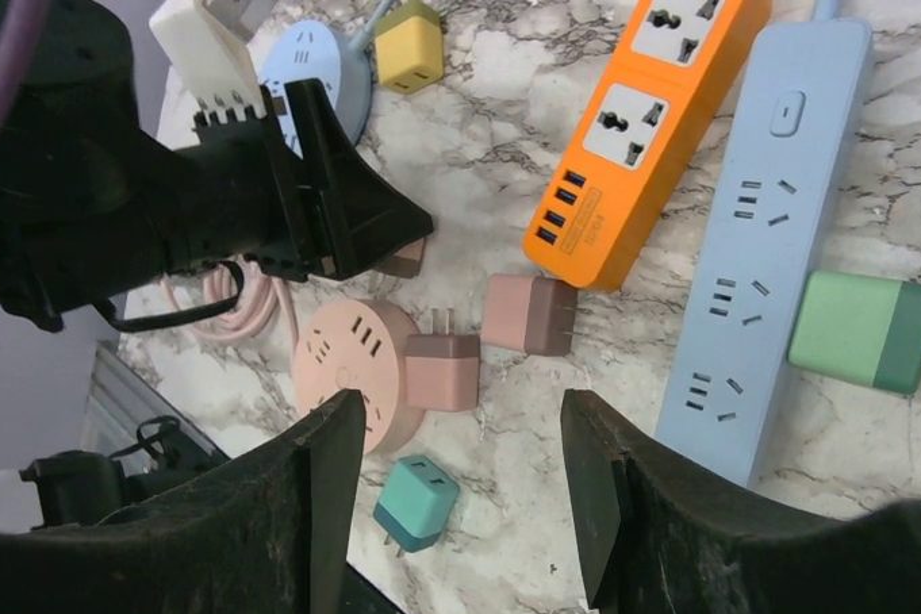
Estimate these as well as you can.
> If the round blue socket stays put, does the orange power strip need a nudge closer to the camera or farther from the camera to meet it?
farther
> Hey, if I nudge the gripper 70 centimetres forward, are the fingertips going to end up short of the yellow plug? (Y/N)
N
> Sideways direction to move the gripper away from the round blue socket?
right
